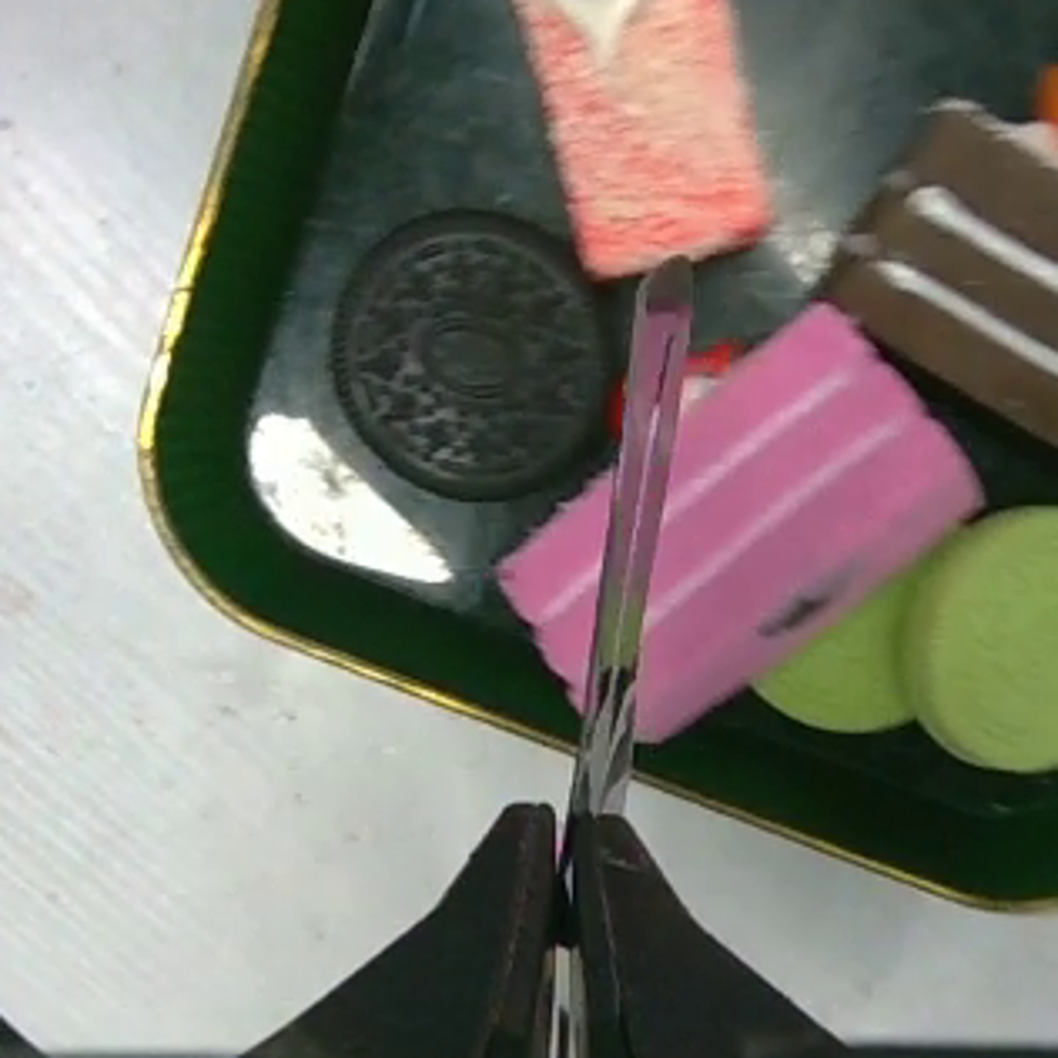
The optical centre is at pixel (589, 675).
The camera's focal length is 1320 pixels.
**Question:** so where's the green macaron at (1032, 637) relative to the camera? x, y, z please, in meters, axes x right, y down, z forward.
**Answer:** (0.071, -0.006, 0.212)

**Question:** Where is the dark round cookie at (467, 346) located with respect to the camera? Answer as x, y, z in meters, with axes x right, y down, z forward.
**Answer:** (-0.019, -0.051, 0.206)

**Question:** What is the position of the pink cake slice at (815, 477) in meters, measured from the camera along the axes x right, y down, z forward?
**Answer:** (0.032, -0.028, 0.186)

